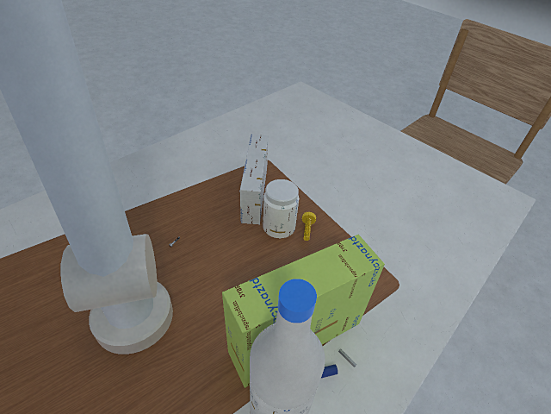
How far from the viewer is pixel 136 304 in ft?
1.702

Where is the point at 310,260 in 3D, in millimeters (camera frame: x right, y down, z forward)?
(47, 71, 476)

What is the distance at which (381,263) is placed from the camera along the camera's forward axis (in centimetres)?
47.8

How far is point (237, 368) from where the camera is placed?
1.728 feet

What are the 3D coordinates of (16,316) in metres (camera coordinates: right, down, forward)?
(-0.394, 0.168, 0.588)

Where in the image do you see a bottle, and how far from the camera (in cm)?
[287,355], 32.3 cm

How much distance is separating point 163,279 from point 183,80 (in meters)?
2.249

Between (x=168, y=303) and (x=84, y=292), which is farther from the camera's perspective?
(x=168, y=303)

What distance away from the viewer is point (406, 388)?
0.526 metres

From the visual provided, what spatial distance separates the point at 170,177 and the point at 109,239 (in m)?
0.418

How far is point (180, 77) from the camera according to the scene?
2.637 metres

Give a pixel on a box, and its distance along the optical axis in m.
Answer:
(335, 286), 0.449 m

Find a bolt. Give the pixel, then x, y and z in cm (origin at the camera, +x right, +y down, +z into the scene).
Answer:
(308, 222), at (6.8, 3.0, 72.8)

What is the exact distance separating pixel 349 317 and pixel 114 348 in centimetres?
34.2

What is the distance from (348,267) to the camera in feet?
1.544

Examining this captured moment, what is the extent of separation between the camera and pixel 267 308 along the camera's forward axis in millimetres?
426

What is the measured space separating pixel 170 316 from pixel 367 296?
30.3cm

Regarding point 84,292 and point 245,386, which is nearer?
point 84,292

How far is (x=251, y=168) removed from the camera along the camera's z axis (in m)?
0.725

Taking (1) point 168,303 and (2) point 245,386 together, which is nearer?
(2) point 245,386
